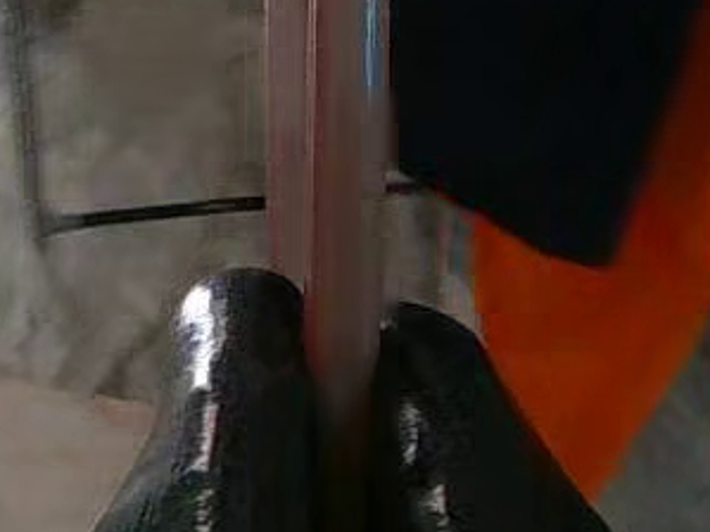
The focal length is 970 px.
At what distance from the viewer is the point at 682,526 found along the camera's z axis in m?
0.98

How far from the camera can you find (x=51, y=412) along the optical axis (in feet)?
3.05

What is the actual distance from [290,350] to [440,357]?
12mm

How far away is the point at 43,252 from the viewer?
1.08 metres

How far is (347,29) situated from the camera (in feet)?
0.25

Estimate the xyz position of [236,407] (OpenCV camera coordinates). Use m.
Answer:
(-0.009, 0.010, 0.069)

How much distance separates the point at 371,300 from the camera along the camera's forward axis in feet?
0.26

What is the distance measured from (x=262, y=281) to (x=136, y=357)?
0.94 meters

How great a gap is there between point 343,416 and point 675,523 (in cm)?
98.3

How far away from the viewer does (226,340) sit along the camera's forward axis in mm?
76

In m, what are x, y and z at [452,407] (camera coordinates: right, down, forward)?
(0.007, 0.011, 0.072)

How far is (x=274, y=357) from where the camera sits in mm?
75

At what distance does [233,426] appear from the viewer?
0.07 meters

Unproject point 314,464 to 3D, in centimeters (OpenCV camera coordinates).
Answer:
(-0.3, 1.4, 6.9)

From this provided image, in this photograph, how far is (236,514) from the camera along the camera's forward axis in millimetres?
61

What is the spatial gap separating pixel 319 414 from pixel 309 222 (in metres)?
0.02
